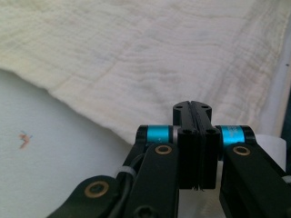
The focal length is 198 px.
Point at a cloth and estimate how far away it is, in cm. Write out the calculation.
Pixel: (137, 54)
Opposite edges: (11, 71), (273, 71)
Size in the image = 273 − 11 = 262 px
Actual size ≈ 22.8 cm
Distance = focal length × actual size ÷ size in the image = 198 × 22.8 ÷ 262 = 17.2 cm
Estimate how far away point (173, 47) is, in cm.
19.1
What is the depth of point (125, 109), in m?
0.148
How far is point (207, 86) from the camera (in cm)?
16.4
